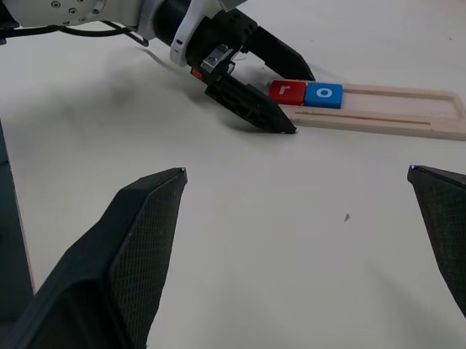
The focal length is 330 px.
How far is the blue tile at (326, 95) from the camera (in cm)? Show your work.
True span ≈ 3.0 cm
Edges: (306, 93), (342, 97)
Apparent span = √((342 − 306)² + (97 − 93)²) = 36 px
Depth = focal length × true span / apparent span = 330 × 3.0 / 36 = 27.5 cm
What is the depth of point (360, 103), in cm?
27.5
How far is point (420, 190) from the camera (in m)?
0.096
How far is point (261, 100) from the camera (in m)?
0.247
